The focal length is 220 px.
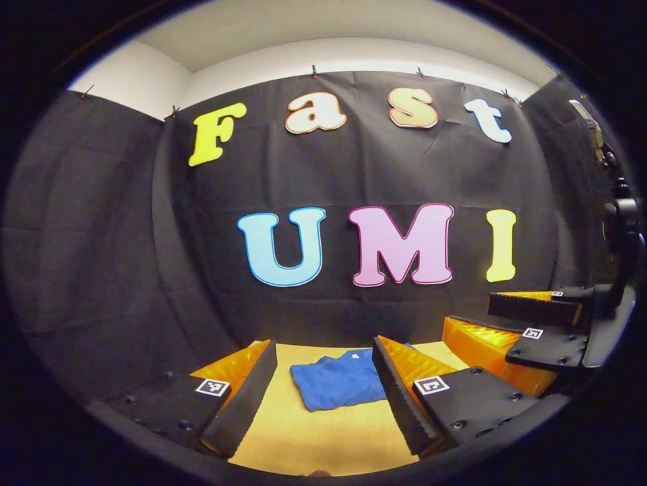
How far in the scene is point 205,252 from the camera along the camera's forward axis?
876 mm

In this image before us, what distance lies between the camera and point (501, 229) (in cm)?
64.4

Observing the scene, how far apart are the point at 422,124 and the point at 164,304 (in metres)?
1.467

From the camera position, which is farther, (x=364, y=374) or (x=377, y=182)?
(x=377, y=182)

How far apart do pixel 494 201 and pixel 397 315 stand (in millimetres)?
651

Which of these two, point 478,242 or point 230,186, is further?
point 230,186

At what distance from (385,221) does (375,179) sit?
0.580 ft

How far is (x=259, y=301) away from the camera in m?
0.870

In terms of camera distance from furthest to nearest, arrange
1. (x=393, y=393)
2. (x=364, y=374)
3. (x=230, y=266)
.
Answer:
1. (x=230, y=266)
2. (x=364, y=374)
3. (x=393, y=393)

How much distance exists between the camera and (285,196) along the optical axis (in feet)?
2.633

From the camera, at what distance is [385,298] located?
2.525ft

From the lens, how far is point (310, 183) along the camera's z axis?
0.784 metres

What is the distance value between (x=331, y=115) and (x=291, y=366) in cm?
111.3

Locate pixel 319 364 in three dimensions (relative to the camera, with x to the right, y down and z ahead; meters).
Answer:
(-0.016, 0.511, 0.683)

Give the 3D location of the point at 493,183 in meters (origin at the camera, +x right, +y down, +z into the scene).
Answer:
(0.677, -0.273, 0.636)

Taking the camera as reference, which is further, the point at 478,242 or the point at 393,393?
the point at 478,242

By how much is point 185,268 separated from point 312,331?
68.0 cm

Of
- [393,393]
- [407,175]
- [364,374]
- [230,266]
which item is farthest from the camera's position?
[230,266]

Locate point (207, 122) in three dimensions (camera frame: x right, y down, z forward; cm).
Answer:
(-56.8, -67.9, 79.6)

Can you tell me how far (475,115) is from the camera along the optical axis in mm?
620

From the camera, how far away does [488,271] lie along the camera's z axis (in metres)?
0.669

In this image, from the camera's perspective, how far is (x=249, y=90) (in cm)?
78.4

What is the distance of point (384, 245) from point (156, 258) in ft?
3.338
